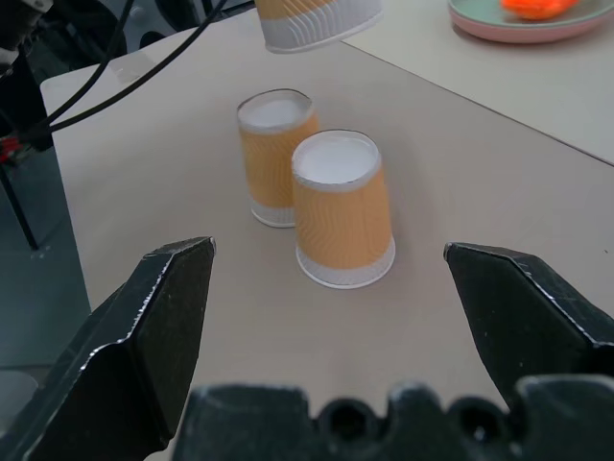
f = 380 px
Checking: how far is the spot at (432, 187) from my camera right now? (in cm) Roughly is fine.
about 30 cm
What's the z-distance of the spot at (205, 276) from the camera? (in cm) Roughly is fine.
about 9 cm
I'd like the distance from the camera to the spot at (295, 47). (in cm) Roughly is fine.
about 22 cm
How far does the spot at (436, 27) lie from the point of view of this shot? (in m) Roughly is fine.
about 0.51 m
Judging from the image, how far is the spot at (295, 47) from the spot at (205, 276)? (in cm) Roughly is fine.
about 18 cm
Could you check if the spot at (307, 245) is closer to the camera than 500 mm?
yep
